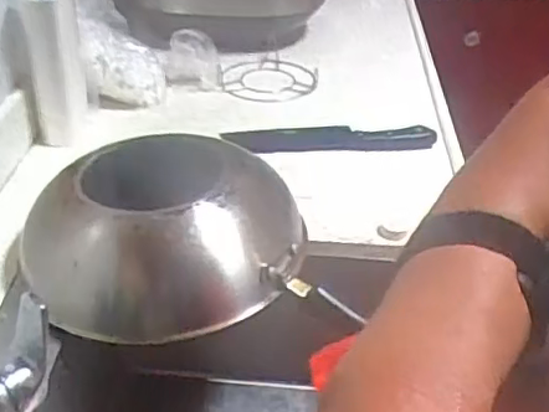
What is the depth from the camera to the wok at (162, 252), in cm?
71.8
